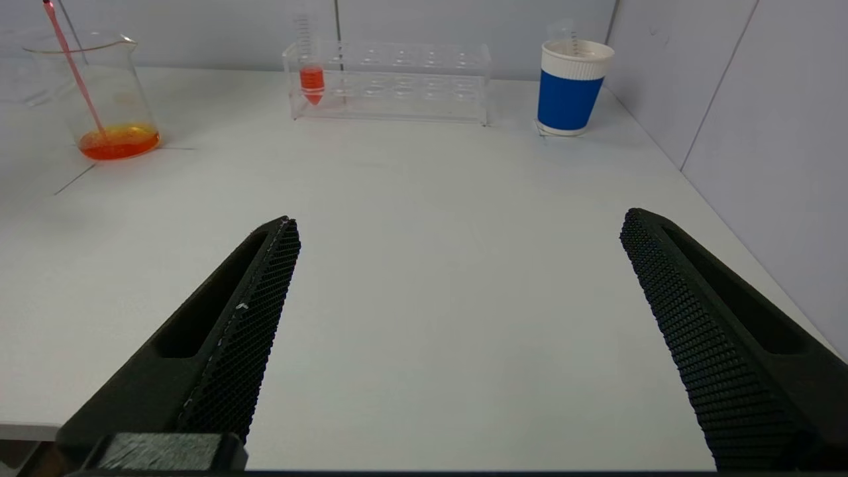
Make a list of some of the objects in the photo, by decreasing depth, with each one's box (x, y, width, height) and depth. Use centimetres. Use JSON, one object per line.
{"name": "clear plastic tube rack", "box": [283, 42, 208, 83], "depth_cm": 59.5}
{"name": "blue and white paper cup", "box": [537, 40, 77, 96], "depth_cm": 46.1}
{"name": "glass beaker", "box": [24, 32, 136, 128], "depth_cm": 41.7}

